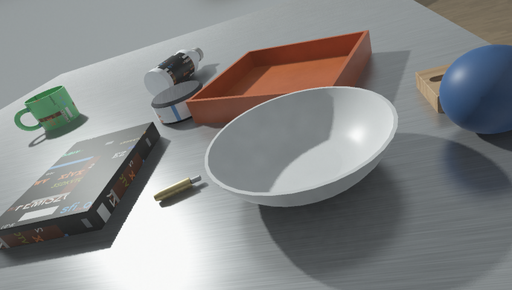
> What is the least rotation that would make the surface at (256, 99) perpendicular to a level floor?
0°.
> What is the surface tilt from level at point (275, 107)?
65°.
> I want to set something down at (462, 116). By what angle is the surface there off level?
78°.
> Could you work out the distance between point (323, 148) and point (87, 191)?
9.6 inches.
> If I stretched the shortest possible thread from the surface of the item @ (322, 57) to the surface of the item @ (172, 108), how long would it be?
0.3 inches.
